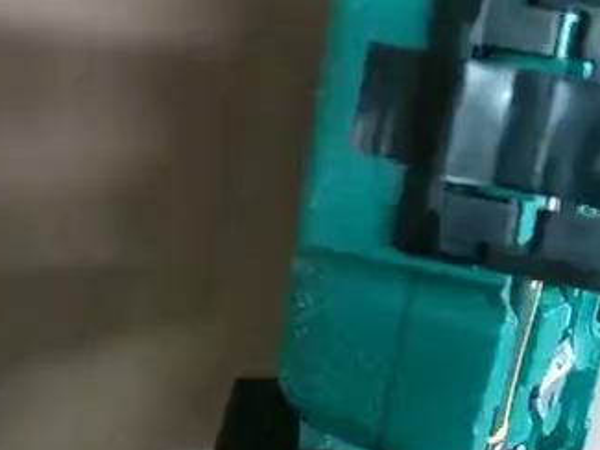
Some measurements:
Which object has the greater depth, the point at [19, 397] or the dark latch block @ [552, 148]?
The point at [19, 397], I'd say.
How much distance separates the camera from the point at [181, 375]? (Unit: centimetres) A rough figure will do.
Its depth is about 29 centimetres.
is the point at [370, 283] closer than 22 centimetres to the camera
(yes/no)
Yes
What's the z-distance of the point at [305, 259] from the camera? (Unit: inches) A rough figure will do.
It's about 5 inches away.
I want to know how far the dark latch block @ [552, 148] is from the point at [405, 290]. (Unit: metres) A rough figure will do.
0.03 metres
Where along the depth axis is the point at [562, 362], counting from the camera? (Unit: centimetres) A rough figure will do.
Roughly 51 centimetres.
